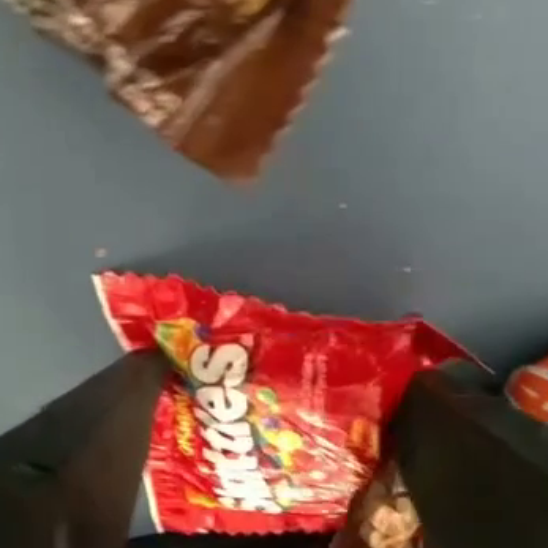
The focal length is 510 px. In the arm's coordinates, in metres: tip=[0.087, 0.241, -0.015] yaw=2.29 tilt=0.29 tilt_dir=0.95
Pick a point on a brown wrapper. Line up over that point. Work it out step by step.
Brown wrapper: at (207, 63)
Spot straight below the gripper: (273, 365)
Offset right in the image: about -0.013 m
Offset up in the image: about 0.062 m
Image right, in the arm's axes = (cos(yaw), sin(yaw)) = (cos(2.29), sin(2.29)) = (-0.659, 0.752)
Image up, in the arm's axes = (-sin(yaw), cos(yaw)) = (-0.752, -0.659)
Move = offset right * image right + offset up * image up = -0.013 * (-0.659, 0.752) + 0.062 * (-0.752, -0.659) = (-0.038, -0.051) m
New position = tip + move = (0.087, 0.241) + (-0.038, -0.051) = (0.049, 0.190) m
Length of the move = sqrt((-0.038)^2 + (-0.051)^2) = 0.064 m
Lined up to begin with (within 0.02 m)? 0.064 >= 0.02, so no
